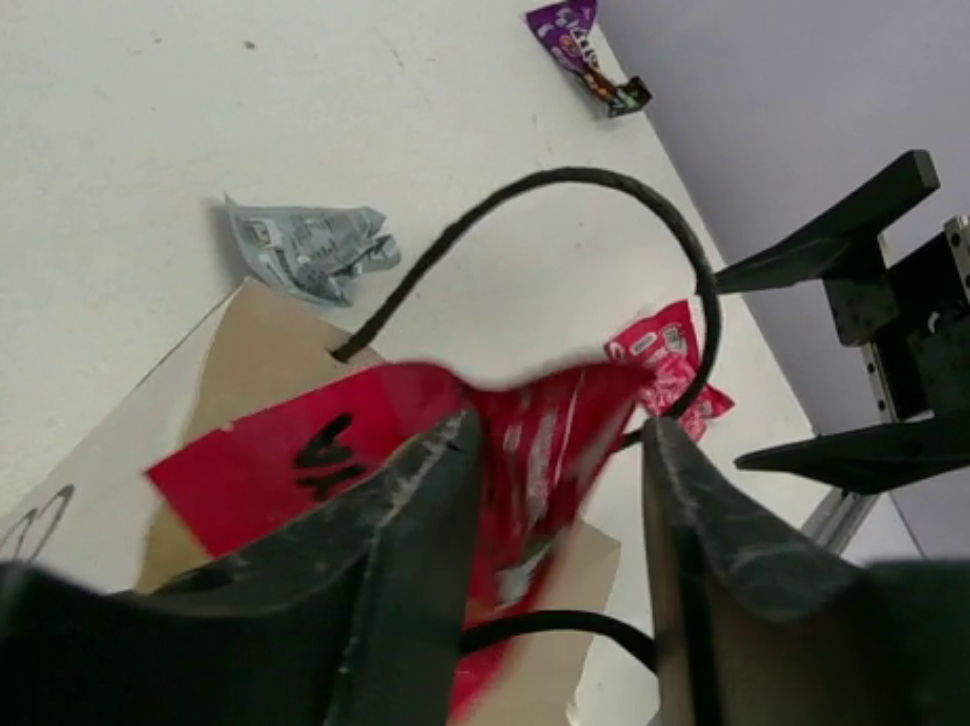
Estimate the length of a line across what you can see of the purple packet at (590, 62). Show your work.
Actual size ≈ 10.5 cm
Endpoints: (558, 3), (619, 114)
Size in pixels = sqrt((619 - 558)^2 + (114 - 3)^2) = 127 px
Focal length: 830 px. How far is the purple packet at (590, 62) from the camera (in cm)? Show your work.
Depth = focal length * actual size / size in pixels = 830 * 10.5 / 127 = 68.6 cm
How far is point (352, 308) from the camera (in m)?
0.47
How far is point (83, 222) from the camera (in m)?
0.38
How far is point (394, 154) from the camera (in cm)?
54.1
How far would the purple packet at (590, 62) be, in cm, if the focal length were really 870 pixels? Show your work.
Depth = focal length * actual size / size in pixels = 870 * 10.5 / 127 = 71.9 cm
